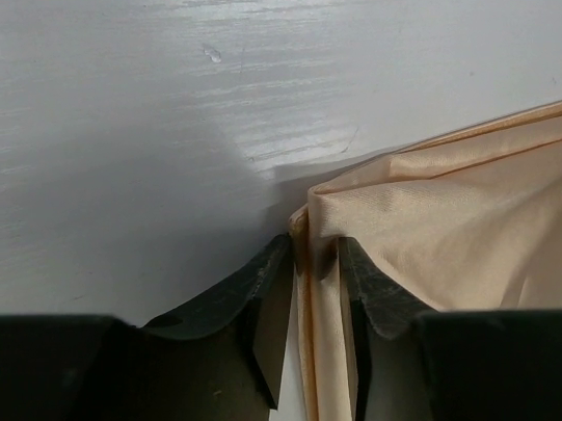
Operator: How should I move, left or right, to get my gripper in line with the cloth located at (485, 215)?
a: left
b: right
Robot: b
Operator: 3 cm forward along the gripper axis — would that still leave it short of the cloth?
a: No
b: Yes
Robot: b
